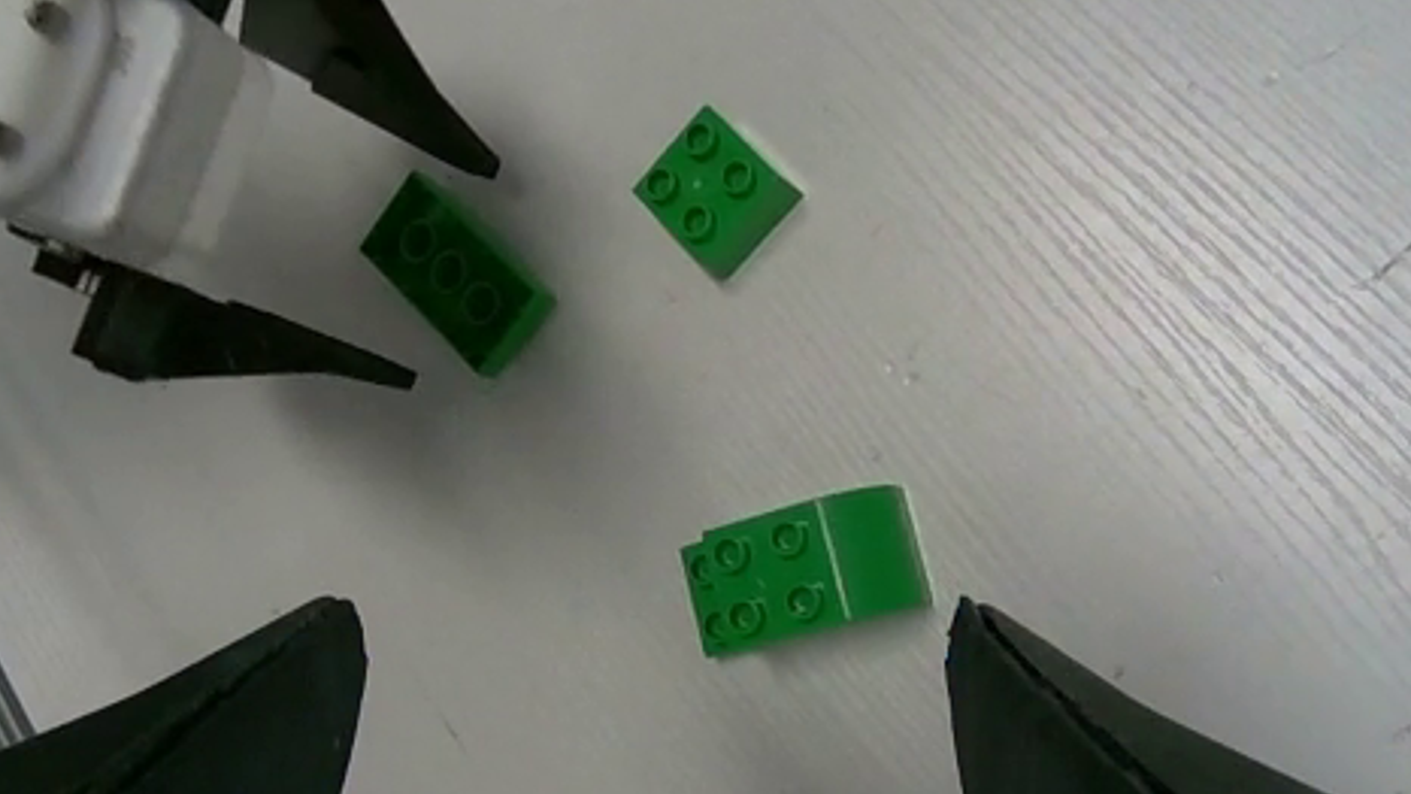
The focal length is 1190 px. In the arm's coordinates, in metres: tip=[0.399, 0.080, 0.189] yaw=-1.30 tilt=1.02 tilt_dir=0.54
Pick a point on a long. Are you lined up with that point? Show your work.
Long: at (461, 274)
Going straight down, the gripper lands at: (942, 613)
Error right in the image ≈ -0.144 m
Error up in the image ≈ 0.101 m
Image right, in the arm's axes = (cos(yaw), sin(yaw)) = (cos(-1.30), sin(-1.30)) = (0.267, -0.964)
Image up, in the arm's axes = (-sin(yaw), cos(yaw)) = (0.964, 0.267)
Move = error right · image right + error up · image up = -0.144 · (0.267, -0.964) + 0.101 · (0.964, 0.267) = (0.059, 0.166) m
Goal = tip + move = (0.399, 0.080) + (0.059, 0.166) = (0.458, 0.246) m
Distance to move = √(0.059² + 0.166²) = 0.176 m
Lined up (within 0.02 m)? 0.176 ≥ 0.02, so no
